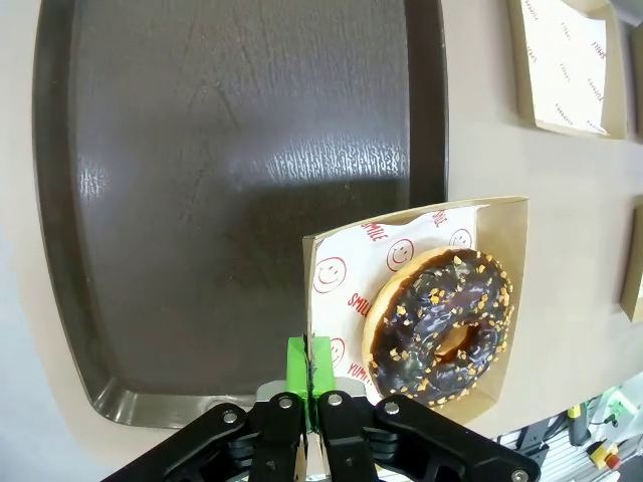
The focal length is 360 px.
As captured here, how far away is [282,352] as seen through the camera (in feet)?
0.907

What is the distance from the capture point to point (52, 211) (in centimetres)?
21.1

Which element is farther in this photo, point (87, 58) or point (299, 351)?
point (87, 58)

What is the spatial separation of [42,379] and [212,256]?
0.225 metres

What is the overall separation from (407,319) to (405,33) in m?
0.201

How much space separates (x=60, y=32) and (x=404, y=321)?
0.983 feet

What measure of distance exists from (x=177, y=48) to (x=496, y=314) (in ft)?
0.844

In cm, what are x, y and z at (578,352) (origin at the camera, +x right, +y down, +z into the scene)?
(30.0, 12.5, 33.7)

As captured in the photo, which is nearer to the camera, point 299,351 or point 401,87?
point 299,351

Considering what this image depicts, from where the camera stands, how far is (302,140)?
23.8cm

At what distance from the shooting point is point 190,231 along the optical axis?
0.800 feet

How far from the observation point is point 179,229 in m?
0.242

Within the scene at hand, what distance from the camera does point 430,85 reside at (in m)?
0.225

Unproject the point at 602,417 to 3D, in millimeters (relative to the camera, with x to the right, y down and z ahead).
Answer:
(638, 390, 579)

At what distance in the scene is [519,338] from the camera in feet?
1.031

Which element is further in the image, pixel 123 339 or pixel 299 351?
pixel 123 339

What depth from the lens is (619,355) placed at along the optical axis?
1.176 feet

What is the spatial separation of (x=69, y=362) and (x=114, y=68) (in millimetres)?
247

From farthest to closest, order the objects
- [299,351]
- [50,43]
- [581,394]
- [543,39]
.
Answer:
[581,394] → [543,39] → [50,43] → [299,351]

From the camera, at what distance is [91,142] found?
0.713 ft

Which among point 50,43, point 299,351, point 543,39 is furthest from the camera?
point 543,39

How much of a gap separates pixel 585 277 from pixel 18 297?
0.547 metres

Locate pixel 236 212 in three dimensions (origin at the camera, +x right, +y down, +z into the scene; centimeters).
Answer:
(-5.8, -2.3, 24.5)
